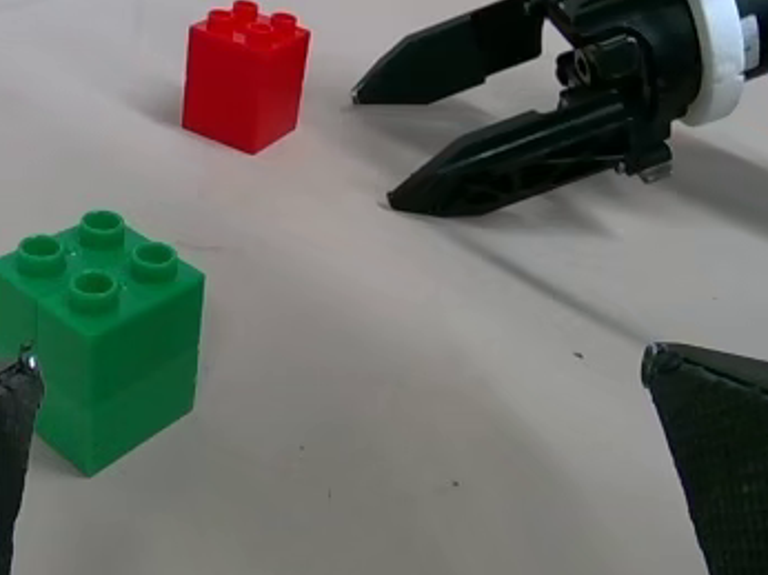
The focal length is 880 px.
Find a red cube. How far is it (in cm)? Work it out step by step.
Pixel: (243, 74)
Edges: (233, 147), (254, 0)
Size in the image = √((254 - 233)² + (147 - 0)²) = 148 px
True size ≈ 4.9 cm
Depth = focal length × true size / size in the image = 880 × 4.9 / 148 = 29.1 cm
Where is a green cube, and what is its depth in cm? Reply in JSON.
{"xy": [98, 327], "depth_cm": 16.1}
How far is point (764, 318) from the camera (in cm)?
26.2
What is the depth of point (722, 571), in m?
0.09
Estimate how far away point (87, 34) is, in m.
0.37
